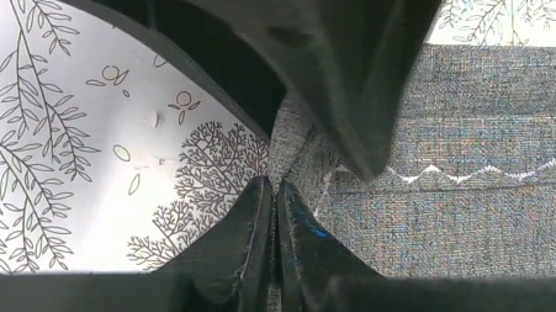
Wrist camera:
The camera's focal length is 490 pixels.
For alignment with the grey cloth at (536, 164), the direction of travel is right.
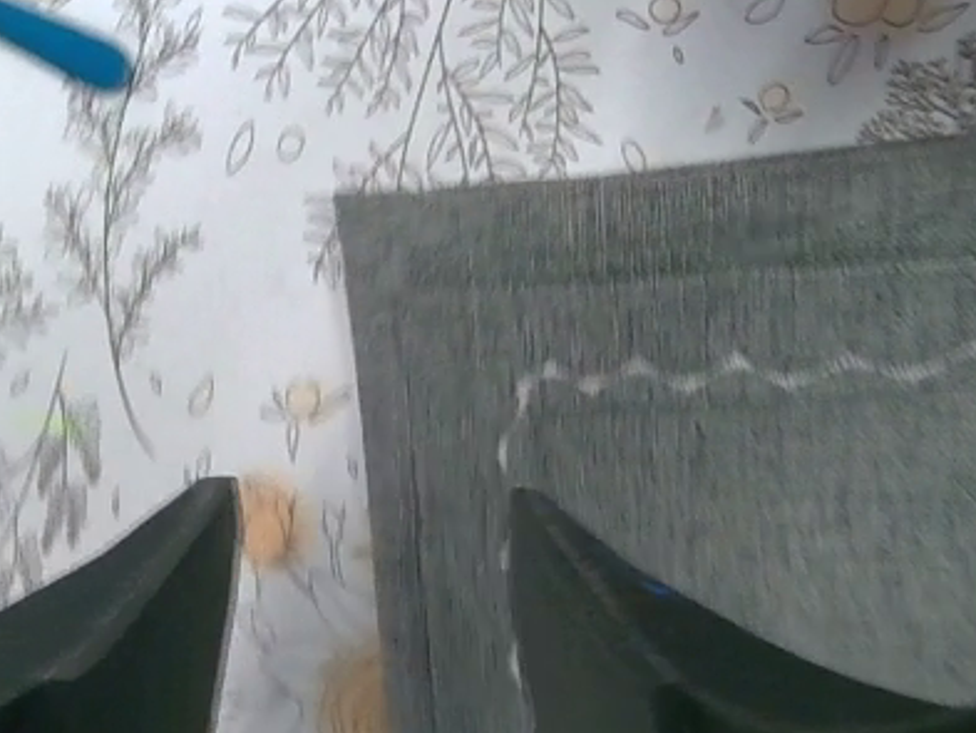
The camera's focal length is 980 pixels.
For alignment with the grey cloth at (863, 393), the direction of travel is right.
